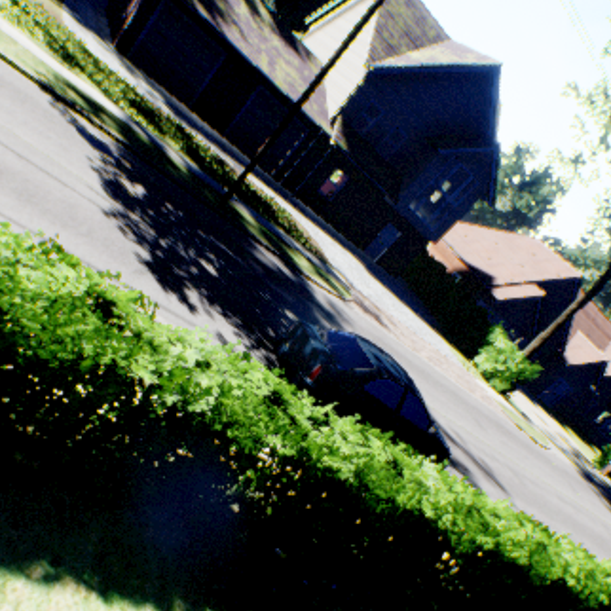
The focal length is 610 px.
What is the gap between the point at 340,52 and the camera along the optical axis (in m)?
18.2

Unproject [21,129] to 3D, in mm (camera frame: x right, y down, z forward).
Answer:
(-5731, -3440, 12576)

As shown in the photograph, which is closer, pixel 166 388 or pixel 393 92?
pixel 166 388

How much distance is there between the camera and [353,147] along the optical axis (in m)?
33.1

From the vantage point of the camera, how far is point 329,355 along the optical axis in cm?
1139

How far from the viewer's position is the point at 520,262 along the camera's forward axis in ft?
145

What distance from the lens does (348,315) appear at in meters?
21.1

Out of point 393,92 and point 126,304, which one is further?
point 393,92

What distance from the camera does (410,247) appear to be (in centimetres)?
3840

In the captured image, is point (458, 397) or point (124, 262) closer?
point (124, 262)

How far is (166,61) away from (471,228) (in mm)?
27322

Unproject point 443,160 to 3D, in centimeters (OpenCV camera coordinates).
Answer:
(718, -740, 3464)

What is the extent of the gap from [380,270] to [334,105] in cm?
940

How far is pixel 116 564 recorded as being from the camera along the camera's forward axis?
5386 millimetres

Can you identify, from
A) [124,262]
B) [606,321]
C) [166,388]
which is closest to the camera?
[166,388]

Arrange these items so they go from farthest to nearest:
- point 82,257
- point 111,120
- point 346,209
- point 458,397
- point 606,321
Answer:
point 606,321 > point 346,209 > point 458,397 > point 111,120 > point 82,257

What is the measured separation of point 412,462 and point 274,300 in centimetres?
867

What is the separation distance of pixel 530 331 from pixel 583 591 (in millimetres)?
35156

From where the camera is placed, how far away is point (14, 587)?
4.45 metres

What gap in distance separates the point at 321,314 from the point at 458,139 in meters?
19.8

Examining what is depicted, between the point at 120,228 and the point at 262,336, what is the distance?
3.69 m

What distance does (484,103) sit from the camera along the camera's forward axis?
115 ft

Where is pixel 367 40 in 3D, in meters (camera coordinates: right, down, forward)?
(2.98, -13.11, 33.92)
